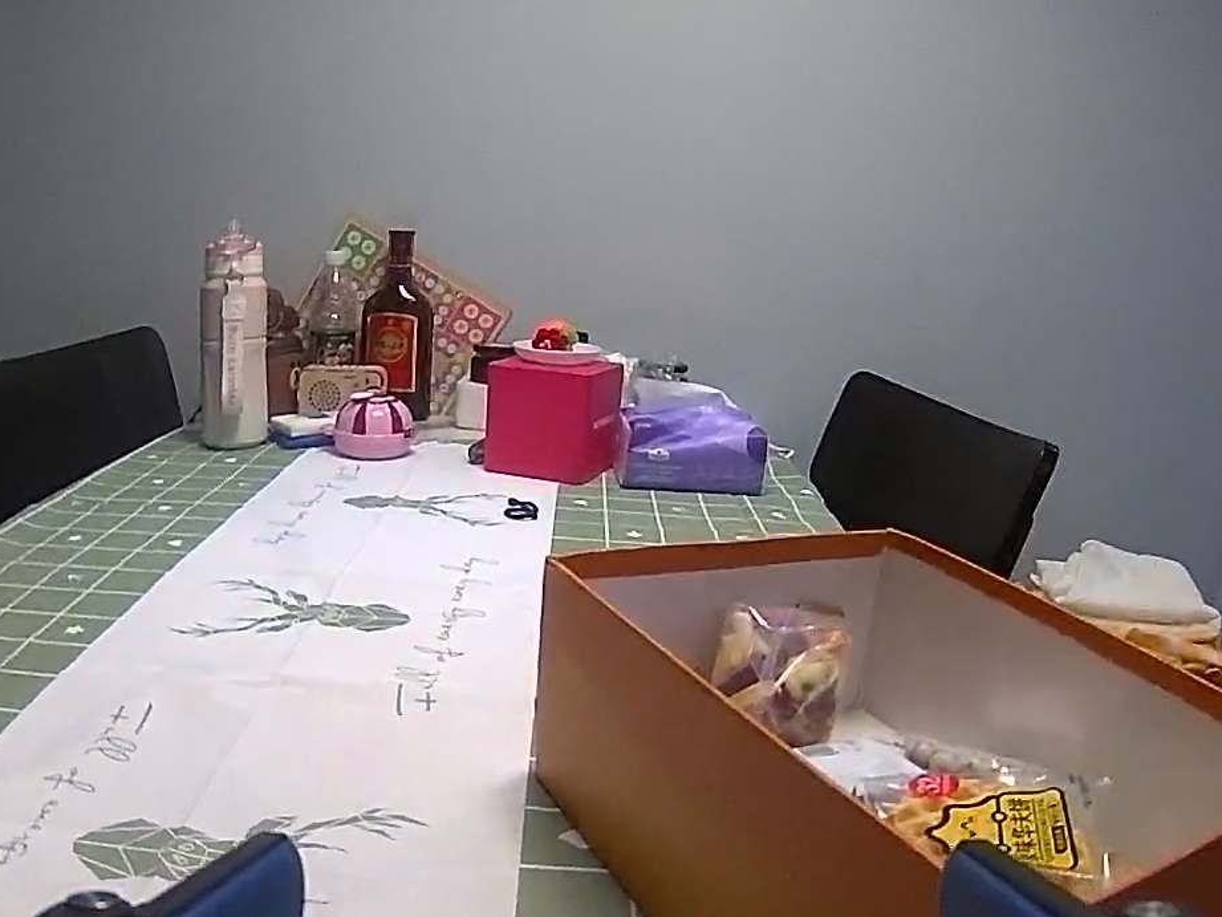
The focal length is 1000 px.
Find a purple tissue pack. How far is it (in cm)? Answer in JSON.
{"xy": [695, 445], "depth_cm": 100.7}
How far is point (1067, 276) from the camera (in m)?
1.253
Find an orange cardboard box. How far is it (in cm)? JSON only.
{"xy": [709, 776], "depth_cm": 33.7}
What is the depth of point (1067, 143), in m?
1.183
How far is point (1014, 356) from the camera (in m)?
1.294
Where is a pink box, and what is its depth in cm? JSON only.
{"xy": [549, 418], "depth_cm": 100.8}
